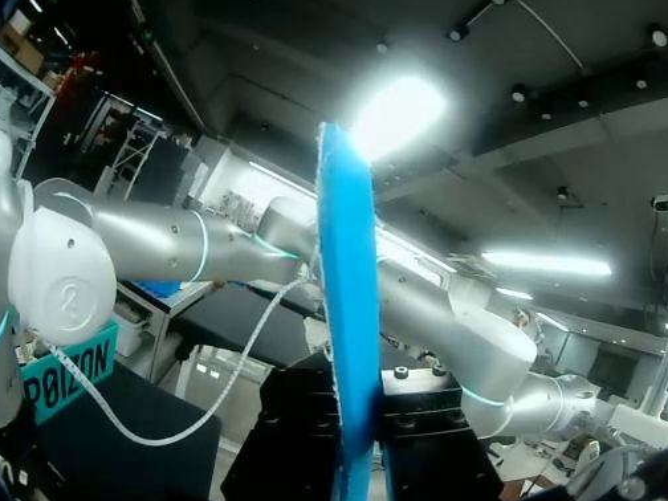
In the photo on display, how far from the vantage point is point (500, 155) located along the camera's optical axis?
226.3cm

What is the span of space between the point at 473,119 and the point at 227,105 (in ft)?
12.813

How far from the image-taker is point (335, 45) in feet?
7.022

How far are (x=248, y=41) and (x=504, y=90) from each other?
2.715 metres

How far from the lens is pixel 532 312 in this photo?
501.8 cm

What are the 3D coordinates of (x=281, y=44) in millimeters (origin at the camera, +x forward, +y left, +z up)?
(2359, 617, 2160)

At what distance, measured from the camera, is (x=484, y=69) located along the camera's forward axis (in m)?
1.636

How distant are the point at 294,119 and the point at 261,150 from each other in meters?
1.086

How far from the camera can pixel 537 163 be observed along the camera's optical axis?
7.749 ft

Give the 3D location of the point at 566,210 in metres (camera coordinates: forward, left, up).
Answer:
(2.705, -3.010, 0.483)

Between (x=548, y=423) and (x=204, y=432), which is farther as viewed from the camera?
(x=204, y=432)

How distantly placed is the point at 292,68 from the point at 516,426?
135.33 inches

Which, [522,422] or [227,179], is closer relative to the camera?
[522,422]

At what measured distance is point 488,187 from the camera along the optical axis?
315.4 cm

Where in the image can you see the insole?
(343, 347)

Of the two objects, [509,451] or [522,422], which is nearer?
[522,422]

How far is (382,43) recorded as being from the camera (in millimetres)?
1898

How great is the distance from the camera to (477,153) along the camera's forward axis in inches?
99.74
